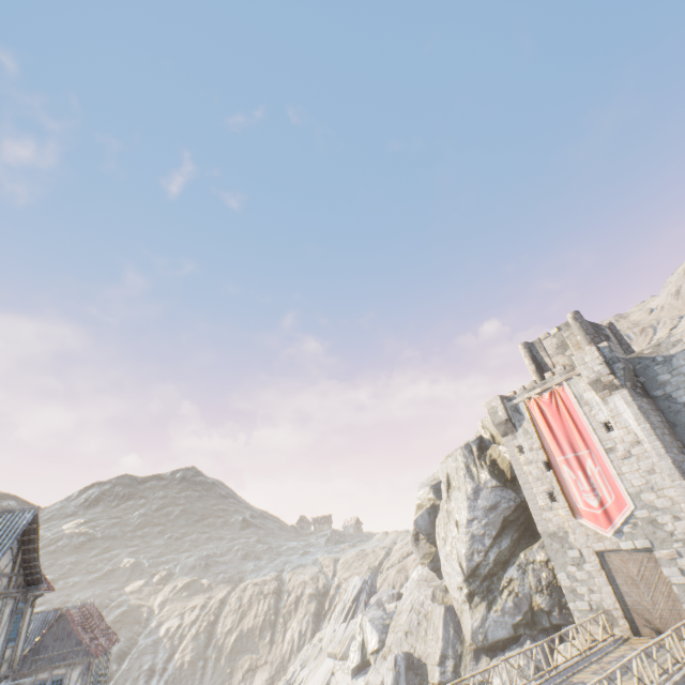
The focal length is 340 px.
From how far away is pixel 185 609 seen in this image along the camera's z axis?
56.3 meters

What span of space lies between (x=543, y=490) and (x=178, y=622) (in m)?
58.8

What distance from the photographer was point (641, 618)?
18281mm

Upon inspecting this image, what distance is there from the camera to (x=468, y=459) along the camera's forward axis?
30531mm

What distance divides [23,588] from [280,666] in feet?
135

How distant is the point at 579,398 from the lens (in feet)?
72.7

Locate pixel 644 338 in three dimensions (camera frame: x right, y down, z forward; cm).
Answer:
(5755, -71, 6519)

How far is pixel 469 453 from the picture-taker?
3081 centimetres

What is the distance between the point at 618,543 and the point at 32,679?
28144 mm

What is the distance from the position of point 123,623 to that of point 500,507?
2382 inches

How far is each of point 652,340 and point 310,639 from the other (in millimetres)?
74987

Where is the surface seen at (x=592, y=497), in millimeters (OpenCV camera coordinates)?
(15016, 9292, 20578)

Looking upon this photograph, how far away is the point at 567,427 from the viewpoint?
883 inches

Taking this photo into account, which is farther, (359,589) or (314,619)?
(314,619)

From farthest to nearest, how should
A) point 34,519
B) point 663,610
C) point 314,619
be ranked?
point 314,619 → point 663,610 → point 34,519

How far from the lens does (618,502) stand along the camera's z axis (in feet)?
64.3

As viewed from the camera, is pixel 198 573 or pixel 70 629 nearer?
pixel 70 629

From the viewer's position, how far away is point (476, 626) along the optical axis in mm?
25094

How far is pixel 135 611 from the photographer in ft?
182

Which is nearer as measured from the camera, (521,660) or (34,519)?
(34,519)

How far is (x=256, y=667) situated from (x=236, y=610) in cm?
1240

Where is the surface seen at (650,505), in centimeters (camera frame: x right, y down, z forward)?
(1658, 879, 1845)

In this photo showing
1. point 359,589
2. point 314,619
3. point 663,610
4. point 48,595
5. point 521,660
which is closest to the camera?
point 663,610
